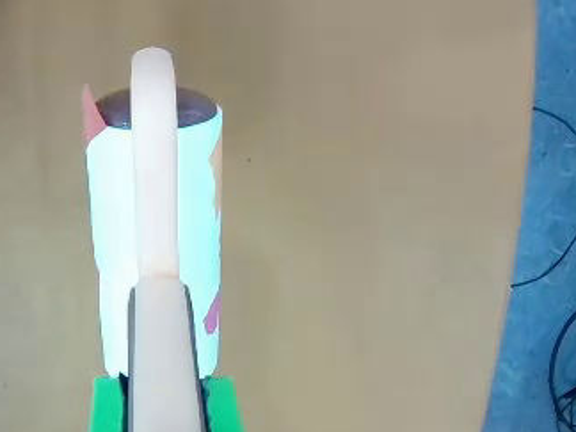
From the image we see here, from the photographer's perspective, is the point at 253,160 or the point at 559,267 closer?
the point at 253,160

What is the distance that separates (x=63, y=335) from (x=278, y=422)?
164mm

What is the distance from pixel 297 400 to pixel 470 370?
5.29 inches

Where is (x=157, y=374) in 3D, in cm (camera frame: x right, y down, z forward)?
(-2.8, 3.5, 13.7)

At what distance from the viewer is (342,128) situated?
1.309 ft

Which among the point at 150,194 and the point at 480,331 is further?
the point at 480,331

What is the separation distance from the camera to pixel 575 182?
4.602 feet

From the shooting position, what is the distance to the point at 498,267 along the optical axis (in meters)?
0.45

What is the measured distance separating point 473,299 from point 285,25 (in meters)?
0.23

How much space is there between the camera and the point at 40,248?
0.38 m

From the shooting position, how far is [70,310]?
0.39m

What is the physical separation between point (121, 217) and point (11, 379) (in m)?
0.28

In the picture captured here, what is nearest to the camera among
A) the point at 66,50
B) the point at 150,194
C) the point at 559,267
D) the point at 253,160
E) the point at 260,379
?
the point at 150,194

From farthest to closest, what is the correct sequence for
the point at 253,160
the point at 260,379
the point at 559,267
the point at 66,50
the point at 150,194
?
the point at 559,267
the point at 260,379
the point at 253,160
the point at 66,50
the point at 150,194

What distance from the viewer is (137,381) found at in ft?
0.45

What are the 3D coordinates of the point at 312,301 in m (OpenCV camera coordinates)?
(0.016, 0.056, 0.424)

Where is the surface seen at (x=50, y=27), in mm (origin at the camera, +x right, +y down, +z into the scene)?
(-134, -112, 347)

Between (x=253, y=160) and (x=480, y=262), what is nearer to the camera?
(x=253, y=160)

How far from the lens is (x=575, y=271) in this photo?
57.66 inches

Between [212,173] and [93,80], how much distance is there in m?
0.20

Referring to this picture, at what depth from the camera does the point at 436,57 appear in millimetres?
400

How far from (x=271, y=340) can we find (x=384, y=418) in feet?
0.37

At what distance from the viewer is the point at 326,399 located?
1.464ft
